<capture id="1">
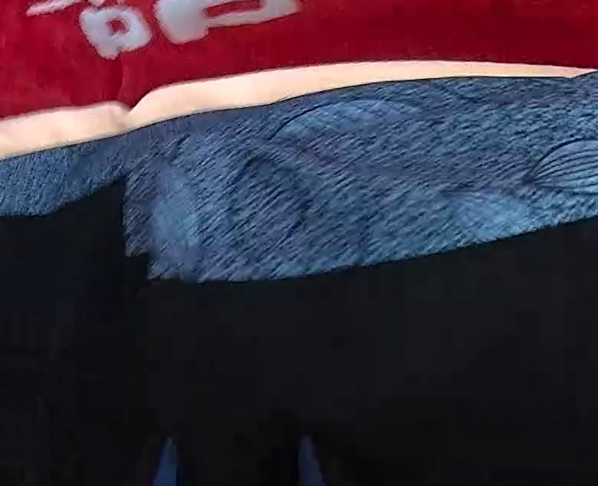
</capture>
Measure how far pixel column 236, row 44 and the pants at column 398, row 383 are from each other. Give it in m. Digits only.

0.174

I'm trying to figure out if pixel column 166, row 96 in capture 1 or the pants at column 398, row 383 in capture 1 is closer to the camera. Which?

pants at column 398, row 383 in capture 1

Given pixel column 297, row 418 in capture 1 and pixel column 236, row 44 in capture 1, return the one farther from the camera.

pixel column 236, row 44 in capture 1

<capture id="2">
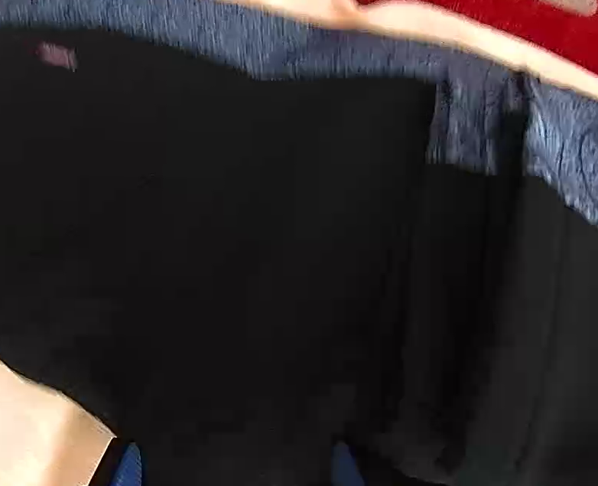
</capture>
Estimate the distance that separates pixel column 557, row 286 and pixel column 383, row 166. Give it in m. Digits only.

0.072

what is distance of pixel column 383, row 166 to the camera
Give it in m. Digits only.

0.164

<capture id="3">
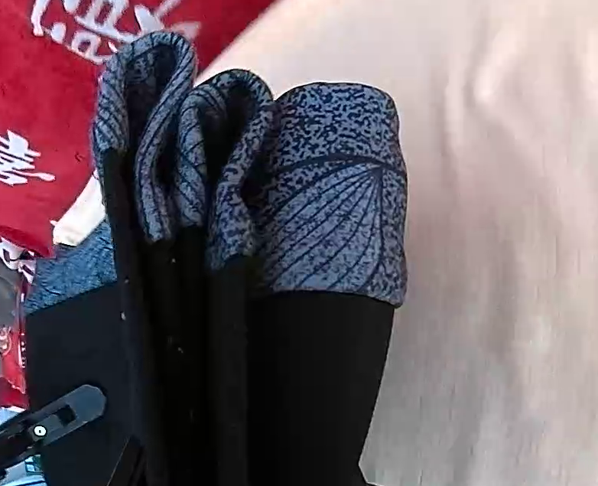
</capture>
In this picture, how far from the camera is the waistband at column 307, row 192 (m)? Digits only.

0.095

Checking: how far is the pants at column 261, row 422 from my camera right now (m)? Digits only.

0.086

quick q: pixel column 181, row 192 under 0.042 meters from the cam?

no

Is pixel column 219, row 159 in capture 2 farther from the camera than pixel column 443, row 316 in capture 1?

yes

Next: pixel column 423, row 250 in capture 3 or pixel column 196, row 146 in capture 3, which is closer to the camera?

pixel column 196, row 146 in capture 3

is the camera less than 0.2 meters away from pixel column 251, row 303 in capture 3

yes

